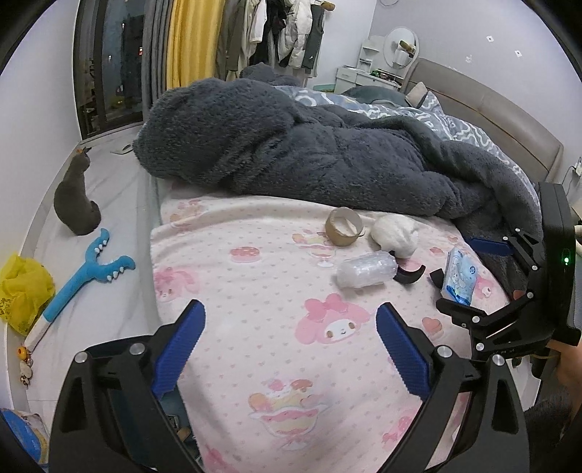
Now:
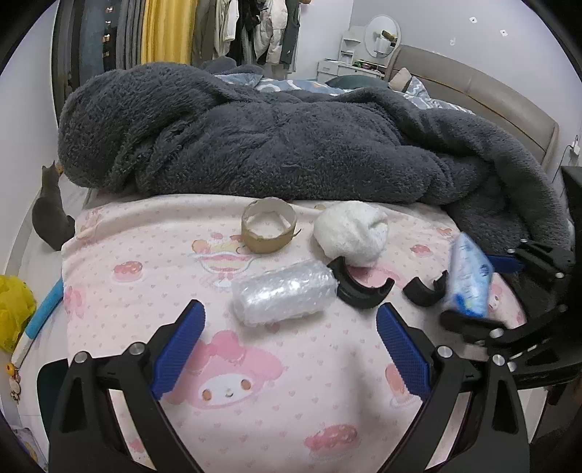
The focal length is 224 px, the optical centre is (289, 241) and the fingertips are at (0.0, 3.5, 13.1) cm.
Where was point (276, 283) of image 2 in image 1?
[370, 262]
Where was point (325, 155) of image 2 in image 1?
[378, 179]
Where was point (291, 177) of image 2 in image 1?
[355, 193]
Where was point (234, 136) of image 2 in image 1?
[314, 156]
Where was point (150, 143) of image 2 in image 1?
[250, 152]
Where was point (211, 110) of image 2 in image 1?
[293, 131]
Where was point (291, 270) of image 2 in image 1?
[374, 256]
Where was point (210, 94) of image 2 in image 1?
[293, 117]
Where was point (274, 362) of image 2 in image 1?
[364, 312]
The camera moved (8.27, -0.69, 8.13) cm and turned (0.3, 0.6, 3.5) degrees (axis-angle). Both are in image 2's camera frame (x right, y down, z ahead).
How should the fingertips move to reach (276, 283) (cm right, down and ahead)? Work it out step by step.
Same point in image 1: (370, 262)
Lens distortion: small
Corrected for the turn = (370, 262) rotated by (-0.3, -0.6, -3.5) degrees = (369, 258)
Shift in x = 369 - 276 = 93 px
Pixels from centre = 369 - 289 = 80 px
Depth = (focal length * move right - pixels from centre * move ahead) / shift = (224 * 8.27 - 80 * 8.13) / 93 = (1852.48 - 650.4) / 93 = 1202.08 / 93 = 12.9 cm
Right of the camera = (x - centre x) * depth / focal length = (276 - 289) * 12.9 / 224 = -0.7 cm
Down from the camera = (y - centre y) * depth / focal length = (283 - 241) * 12.9 / 224 = 2.4 cm
Offset = (right, down, depth) - fingertips = (-0.7, 2.4, 12.9) - (0.0, 3.5, 13.1) = (-0.7, -1.1, -0.2) cm
Between the fingers? maybe
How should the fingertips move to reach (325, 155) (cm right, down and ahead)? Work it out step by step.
Same point in image 1: (378, 179)
Lens distortion: too large to triangulate
Depth: about 22.1 cm
Right of the camera: about 3.8 cm
Down from the camera: about -9.0 cm
Offset = (right, down, depth) - fingertips = (3.8, -9.0, 22.1) - (0.0, 3.5, 13.1) = (3.8, -12.5, 9.0) cm
Between the fingers? no
